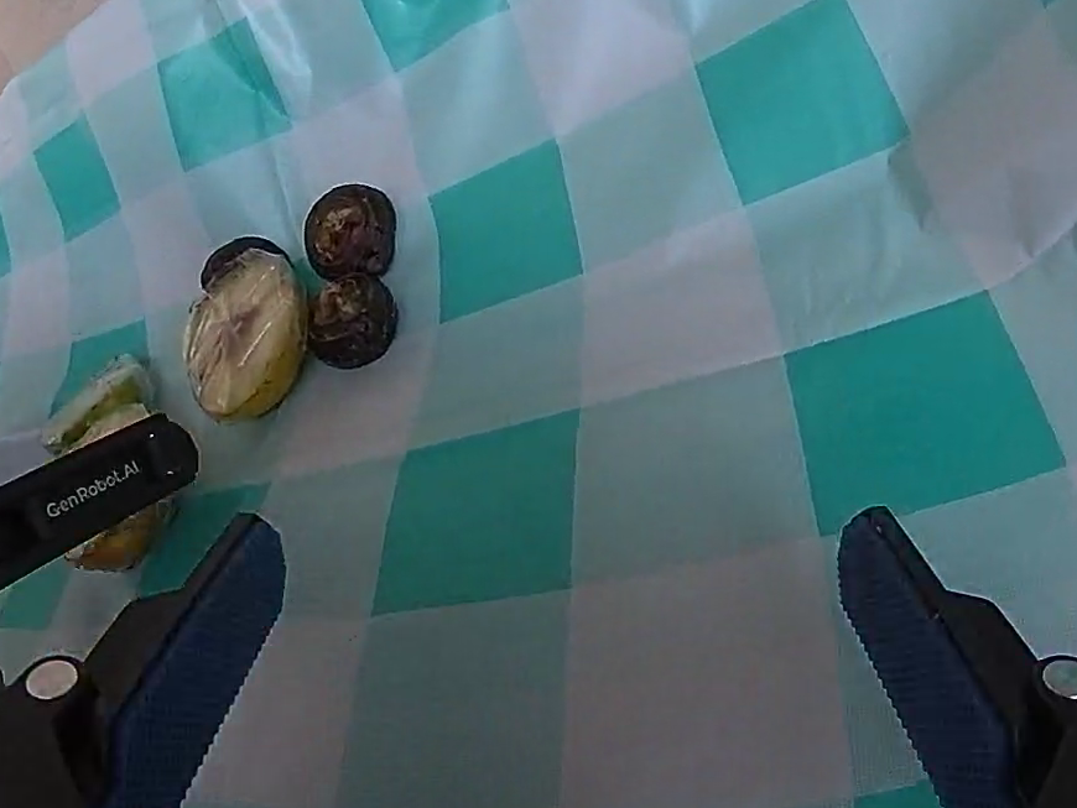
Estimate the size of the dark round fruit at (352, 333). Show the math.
True size ≈ 3.4 cm
Opposite edges: (352, 275), (352, 368)
Size in pixels = 368 - 275 = 93 px
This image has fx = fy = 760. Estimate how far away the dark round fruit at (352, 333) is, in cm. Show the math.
Depth = focal length * true size / size in pixels = 760 * 3.4 / 93 = 27.8 cm
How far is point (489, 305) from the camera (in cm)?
26.3
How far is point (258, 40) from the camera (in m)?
0.303
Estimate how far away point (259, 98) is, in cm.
31.1
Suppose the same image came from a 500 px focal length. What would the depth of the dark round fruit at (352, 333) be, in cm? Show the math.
Depth = focal length * true size / size in pixels = 500 * 3.4 / 93 = 18.3 cm
